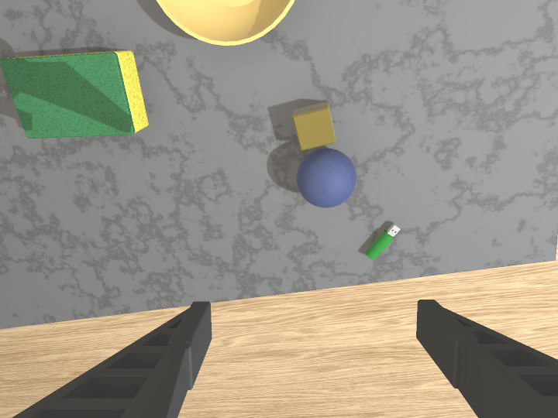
Query: Under 20 cm from the camera, the block at (314, 125)?
A: Yes B: No
Result: B
Query: camera to the plug at (382, 241) longer than camera to the sponge at (77, 94)?
A: Yes B: No
Result: A
Query: What's the range from the camera to the ball at (326, 178)?
A: 18 cm B: 32 cm
Result: B
Query: depth from camera for the surface at (334, 386)
A: 81 cm B: 154 cm
Result: B
